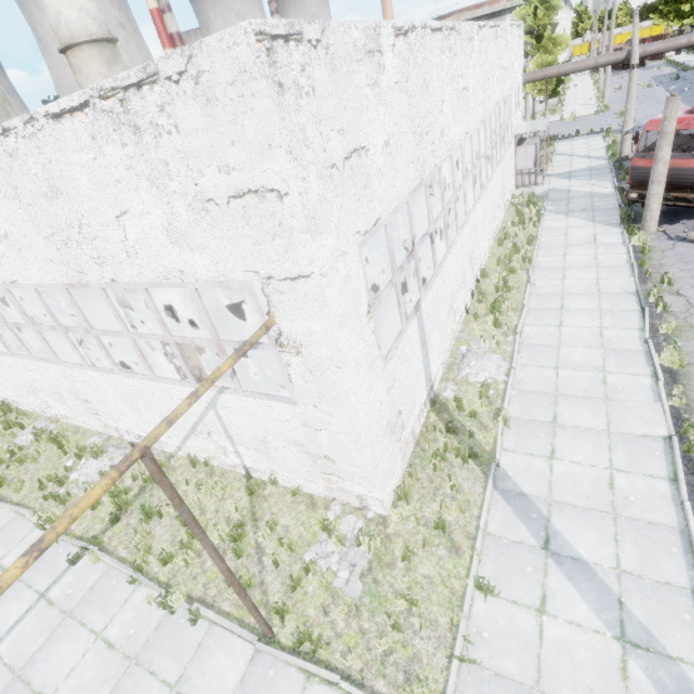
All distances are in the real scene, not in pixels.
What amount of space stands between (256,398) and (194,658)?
4299mm

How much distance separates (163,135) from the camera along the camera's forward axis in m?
4.98

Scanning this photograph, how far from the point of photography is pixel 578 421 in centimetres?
896

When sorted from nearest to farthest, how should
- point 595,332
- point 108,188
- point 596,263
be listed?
point 108,188
point 595,332
point 596,263

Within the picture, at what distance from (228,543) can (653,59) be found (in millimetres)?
83906

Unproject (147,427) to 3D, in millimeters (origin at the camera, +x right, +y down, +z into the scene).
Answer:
(-5377, 2157, 10703)

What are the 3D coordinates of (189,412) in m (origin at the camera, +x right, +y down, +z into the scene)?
(-3.61, 1.49, 9.13)

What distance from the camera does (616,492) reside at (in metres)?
7.49

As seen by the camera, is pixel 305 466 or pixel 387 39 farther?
pixel 305 466

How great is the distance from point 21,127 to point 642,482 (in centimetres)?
1204

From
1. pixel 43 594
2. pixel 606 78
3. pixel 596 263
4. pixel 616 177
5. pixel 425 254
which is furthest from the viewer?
pixel 606 78

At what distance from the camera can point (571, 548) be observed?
689 cm

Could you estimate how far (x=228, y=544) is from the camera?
8309mm

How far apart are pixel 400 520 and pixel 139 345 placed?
6497mm

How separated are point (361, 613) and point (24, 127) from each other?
9359 millimetres

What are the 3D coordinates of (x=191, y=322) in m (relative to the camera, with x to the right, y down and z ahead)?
(-6.61, -1.05, 16.75)

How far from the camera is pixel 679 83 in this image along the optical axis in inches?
1559

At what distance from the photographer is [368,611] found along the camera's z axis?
6738 millimetres

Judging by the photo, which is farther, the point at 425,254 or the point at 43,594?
the point at 425,254

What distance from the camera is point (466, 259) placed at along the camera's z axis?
1313 cm

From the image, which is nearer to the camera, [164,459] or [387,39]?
[387,39]

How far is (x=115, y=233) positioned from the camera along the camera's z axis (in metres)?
6.51

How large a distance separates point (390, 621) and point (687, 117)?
58.7 ft
